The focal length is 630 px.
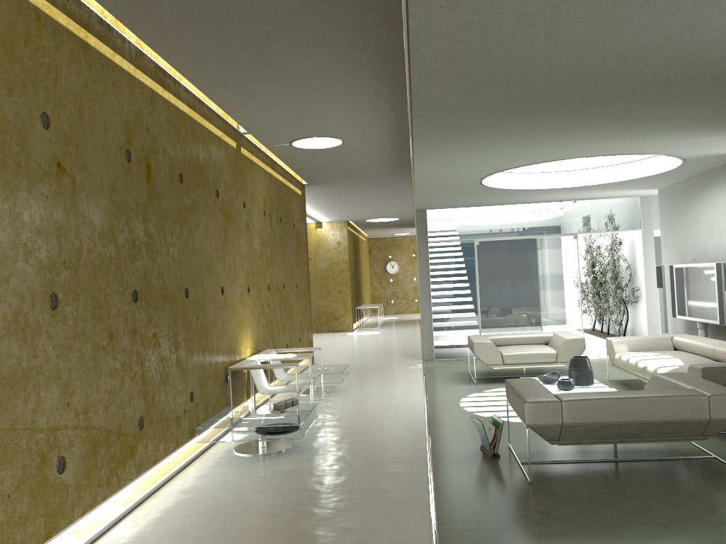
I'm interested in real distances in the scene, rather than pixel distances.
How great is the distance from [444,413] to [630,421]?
270 cm

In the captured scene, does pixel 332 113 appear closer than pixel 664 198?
Yes

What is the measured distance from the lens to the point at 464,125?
5129mm

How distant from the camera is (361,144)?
330 inches

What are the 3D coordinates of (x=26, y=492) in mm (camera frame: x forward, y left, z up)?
(3137, 1679, -1102)

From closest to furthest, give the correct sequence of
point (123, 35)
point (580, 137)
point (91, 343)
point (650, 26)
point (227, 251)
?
point (650, 26) → point (91, 343) → point (123, 35) → point (580, 137) → point (227, 251)

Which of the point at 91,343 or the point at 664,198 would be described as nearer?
the point at 91,343

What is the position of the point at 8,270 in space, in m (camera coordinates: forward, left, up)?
(3.09, 1.74, 0.01)

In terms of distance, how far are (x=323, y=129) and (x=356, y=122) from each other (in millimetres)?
463

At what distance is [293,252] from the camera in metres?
10.3

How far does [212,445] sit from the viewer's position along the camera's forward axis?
5.93 metres

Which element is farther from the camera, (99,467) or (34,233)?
(99,467)

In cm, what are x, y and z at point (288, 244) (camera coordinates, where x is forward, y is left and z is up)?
(994, 117, 43)

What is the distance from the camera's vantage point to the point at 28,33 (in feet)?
11.0

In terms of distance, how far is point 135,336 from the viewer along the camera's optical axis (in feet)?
14.5

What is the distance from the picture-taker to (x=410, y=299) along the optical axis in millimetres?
26338

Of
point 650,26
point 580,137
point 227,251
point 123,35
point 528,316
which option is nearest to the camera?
point 650,26

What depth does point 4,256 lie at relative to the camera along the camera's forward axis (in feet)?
10.1

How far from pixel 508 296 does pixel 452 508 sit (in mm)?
7459

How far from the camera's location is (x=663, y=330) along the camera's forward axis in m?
9.55

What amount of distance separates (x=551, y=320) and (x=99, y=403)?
8681mm

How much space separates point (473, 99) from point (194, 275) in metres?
2.90

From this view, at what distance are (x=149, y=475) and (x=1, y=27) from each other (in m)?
3.10
